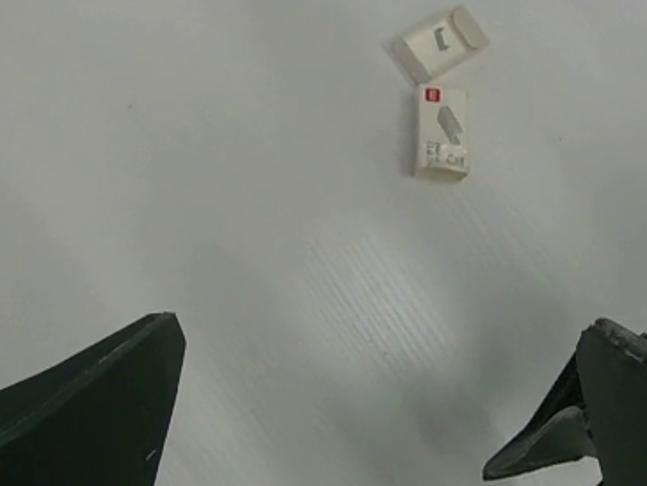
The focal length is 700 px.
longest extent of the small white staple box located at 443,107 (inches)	2.2
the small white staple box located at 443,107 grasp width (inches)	1.1
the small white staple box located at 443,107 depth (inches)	15.7
